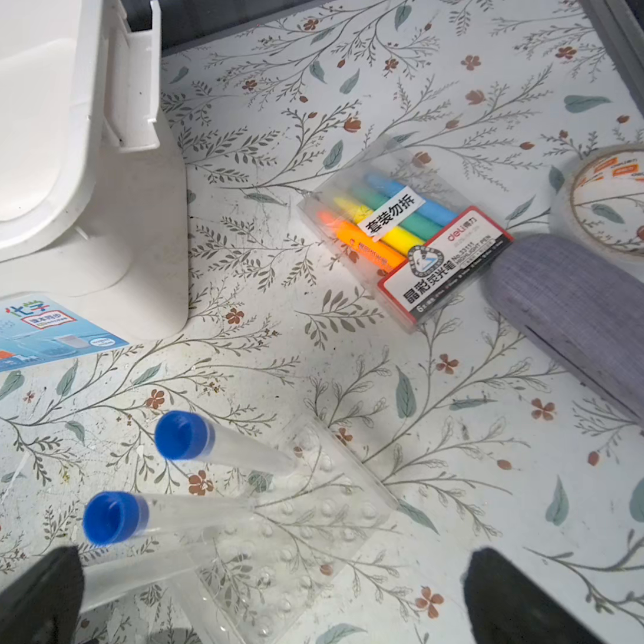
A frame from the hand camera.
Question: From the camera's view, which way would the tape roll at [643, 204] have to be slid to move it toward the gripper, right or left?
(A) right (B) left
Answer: B

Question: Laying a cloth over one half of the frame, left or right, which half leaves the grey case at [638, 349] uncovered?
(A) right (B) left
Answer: B

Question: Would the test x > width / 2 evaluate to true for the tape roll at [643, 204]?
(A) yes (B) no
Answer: A

